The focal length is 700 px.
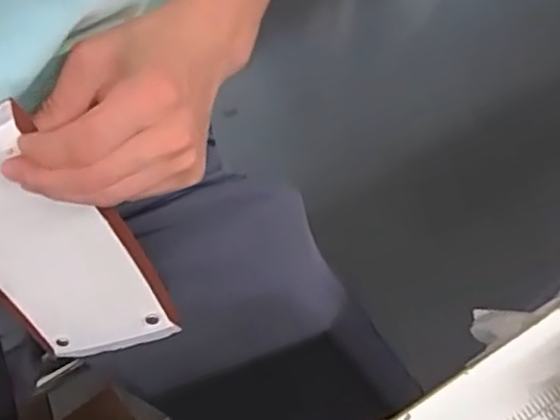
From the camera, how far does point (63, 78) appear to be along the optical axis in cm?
35.2

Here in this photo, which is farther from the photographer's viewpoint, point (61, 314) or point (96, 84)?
point (61, 314)

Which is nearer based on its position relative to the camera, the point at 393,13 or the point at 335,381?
the point at 335,381

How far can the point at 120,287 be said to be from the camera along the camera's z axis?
1.573ft

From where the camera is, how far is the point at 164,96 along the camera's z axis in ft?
1.098

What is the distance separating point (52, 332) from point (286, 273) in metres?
0.182

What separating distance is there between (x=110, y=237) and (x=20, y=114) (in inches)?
5.14

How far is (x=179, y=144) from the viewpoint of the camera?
34.9 cm

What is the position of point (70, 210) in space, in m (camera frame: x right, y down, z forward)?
(-0.132, 0.000, 0.423)

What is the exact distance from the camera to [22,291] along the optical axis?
0.464 m

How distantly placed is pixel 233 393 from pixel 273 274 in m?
0.097

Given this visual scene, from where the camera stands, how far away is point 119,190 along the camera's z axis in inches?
14.24

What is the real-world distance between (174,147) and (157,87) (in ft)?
0.101

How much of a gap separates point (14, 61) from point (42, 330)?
0.756 ft

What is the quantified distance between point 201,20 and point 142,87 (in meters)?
0.072

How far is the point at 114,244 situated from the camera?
0.452 metres

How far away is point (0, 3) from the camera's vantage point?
0.299m

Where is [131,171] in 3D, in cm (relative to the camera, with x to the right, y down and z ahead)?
(-7.5, -1.9, 34.5)

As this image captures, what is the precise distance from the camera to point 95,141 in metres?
0.317

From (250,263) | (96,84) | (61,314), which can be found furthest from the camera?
(250,263)

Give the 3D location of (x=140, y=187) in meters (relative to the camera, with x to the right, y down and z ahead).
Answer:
(-0.075, -0.012, 0.369)

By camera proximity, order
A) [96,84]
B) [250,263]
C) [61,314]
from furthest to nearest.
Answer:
[250,263]
[61,314]
[96,84]
